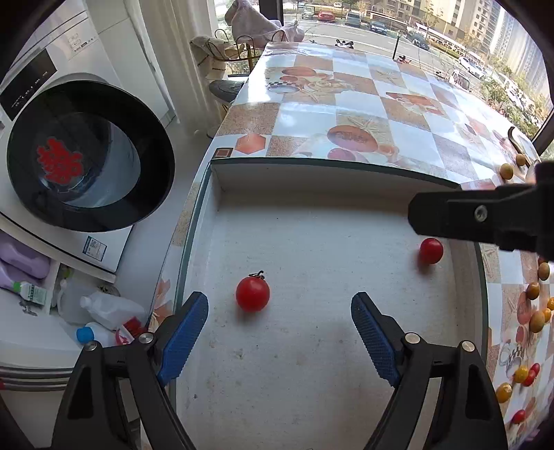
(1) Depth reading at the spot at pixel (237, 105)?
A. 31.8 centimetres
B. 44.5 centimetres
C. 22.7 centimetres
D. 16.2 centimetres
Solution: C.
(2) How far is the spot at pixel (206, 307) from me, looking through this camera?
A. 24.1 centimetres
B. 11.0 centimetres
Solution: B.
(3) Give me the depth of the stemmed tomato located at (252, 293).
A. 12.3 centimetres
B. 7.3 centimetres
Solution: A.
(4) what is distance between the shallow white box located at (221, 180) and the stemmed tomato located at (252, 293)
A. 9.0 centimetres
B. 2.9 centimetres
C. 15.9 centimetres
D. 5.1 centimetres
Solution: A.
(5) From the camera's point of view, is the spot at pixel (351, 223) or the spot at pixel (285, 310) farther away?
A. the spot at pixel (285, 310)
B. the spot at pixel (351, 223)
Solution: B.
